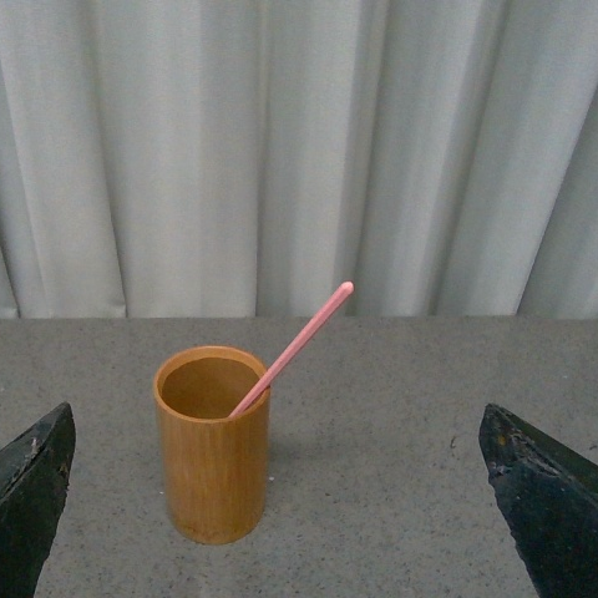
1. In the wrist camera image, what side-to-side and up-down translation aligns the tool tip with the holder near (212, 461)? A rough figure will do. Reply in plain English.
Move 2 centimetres to the left and 18 centimetres down to align with the holder near (212, 461).
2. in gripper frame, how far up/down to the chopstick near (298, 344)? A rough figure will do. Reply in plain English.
The up/down move of the end effector in its own frame that lines it up with the chopstick near (298, 344) is 11 centimetres down.
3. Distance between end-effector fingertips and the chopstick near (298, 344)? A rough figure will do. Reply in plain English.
Something like 21 centimetres.
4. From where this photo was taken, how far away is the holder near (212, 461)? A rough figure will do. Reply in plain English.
About 33 centimetres.
